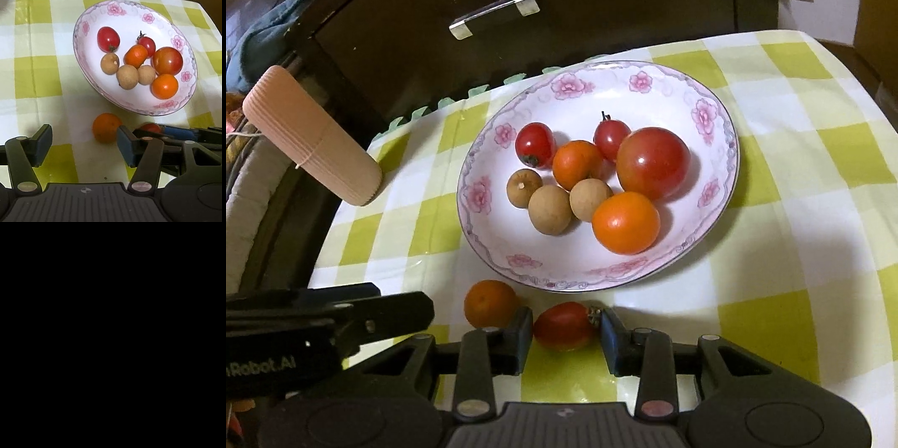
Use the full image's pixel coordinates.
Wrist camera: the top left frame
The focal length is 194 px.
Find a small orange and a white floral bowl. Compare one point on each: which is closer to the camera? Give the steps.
Small orange: pixel (106, 127), depth: about 19.6 cm
White floral bowl: pixel (83, 26), depth: about 24.6 cm
Depths: 19.6 < 24.6
Answer: small orange
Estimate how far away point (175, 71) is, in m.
0.23
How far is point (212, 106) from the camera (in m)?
0.27
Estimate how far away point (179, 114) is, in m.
0.25
